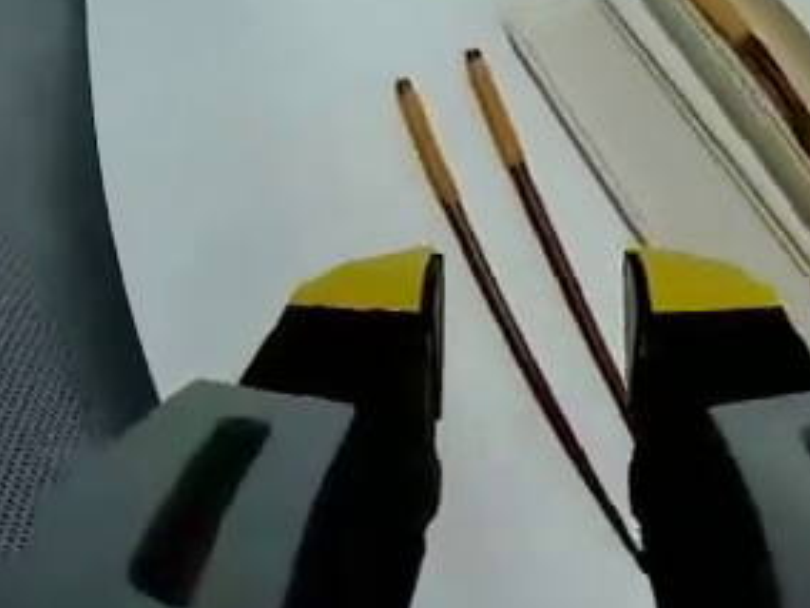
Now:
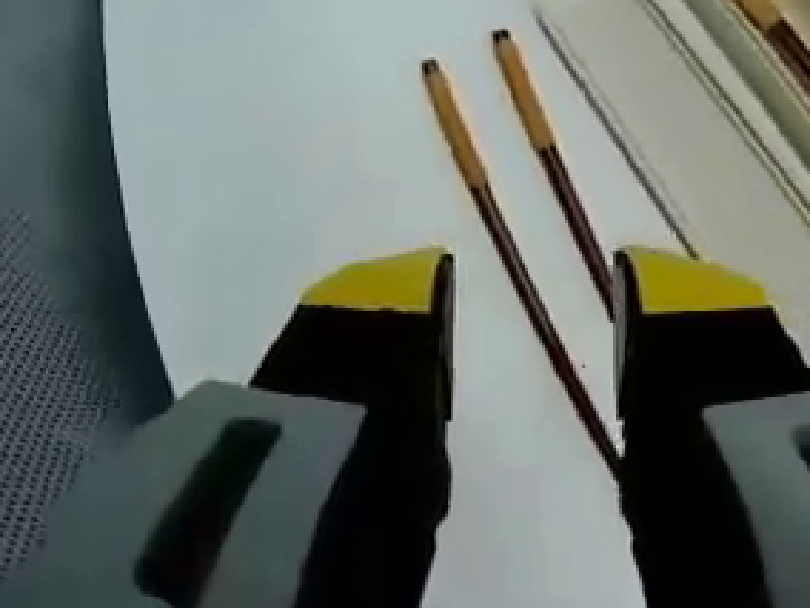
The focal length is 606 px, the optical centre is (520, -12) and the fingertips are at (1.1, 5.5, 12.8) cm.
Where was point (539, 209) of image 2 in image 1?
[509, 226]
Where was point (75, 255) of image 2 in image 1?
[62, 267]
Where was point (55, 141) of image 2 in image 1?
[41, 153]
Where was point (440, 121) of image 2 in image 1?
[413, 139]
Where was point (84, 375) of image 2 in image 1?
[71, 387]
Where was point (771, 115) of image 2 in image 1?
[739, 130]
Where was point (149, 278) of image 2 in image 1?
[136, 290]
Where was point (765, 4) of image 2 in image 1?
[735, 18]
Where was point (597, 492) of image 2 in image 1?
[576, 497]
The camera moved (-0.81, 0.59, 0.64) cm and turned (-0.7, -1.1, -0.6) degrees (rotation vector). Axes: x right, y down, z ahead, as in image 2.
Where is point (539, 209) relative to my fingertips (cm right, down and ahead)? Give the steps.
Match in image 1: (509, 226)
Lens distortion: small
Without the rotation = (509, 226) rotated by (0.7, 1.1, 0.6) degrees = (518, 217)
Shift in x = 518 − 539 = -21 px
Pixels from centre = 518 − 520 = -2 px
Depth = (focal length × move right − pixels from centre × move ahead) / shift = (606 × (-0.81) − (-2) × 0.64) / (-21) = (-490.86 − (-1.28)) / (-21) = -489.58 / (-21) = 23.3 cm
Right of the camera ≈ 0.8 cm
Down from the camera ≈ 8.9 cm
From the fingertips = (right, down, depth) − fingertips = (0.8, 8.9, 23.3) − (1.1, 5.5, 12.8) = (-0.3, 3.4, 10.5) cm
If I closed now, would that point be between the fingertips? no
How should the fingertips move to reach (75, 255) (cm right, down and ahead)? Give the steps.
Match in image 1: (62, 267)
Lens distortion: too large to triangulate
Depth ≈ 19.0 cm
Right of the camera ≈ -19.3 cm
Down from the camera ≈ 11.6 cm
From the fingertips = (right, down, depth) − fingertips = (-19.3, 11.6, 19.0) − (1.1, 5.5, 12.8) = (-20.4, 6.1, 6.2) cm
If I closed now, would that point be between the fingertips? no
